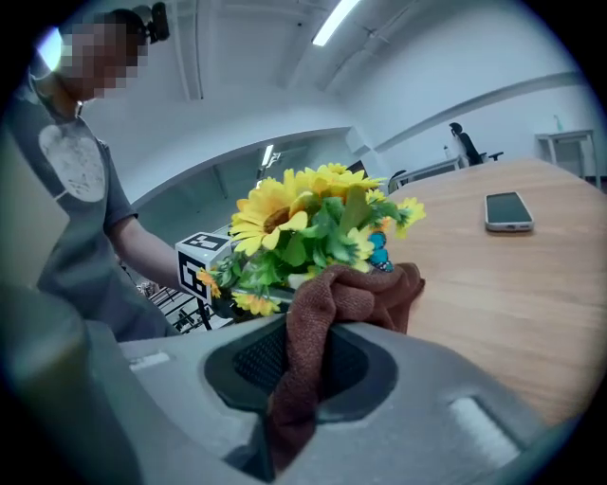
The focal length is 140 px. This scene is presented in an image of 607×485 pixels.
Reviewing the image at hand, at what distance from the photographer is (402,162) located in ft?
7.969

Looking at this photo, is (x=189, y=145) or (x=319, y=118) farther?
(x=319, y=118)

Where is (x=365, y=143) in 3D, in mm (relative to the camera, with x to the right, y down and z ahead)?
(1313, -2163, 2633)

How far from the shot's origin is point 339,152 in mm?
3485

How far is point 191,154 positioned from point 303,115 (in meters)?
2.007

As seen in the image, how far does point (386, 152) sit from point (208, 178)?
219.35 inches

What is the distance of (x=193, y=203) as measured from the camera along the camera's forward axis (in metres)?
4.676

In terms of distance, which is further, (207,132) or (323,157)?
(323,157)

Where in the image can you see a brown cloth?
(332, 304)

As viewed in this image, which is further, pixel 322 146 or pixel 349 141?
pixel 322 146

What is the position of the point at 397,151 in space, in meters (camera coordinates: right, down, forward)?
(1.916, -1.897, 2.371)

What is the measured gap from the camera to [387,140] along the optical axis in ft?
7.746

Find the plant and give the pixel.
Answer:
(303, 228)

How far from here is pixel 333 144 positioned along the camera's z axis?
11.374 ft

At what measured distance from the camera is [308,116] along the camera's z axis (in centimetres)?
216.1

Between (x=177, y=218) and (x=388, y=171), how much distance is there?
6967mm

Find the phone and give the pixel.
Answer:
[509,211]

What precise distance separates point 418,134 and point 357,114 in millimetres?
1404

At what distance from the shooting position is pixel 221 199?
527.5 cm

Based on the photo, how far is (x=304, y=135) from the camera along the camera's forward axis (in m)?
2.314
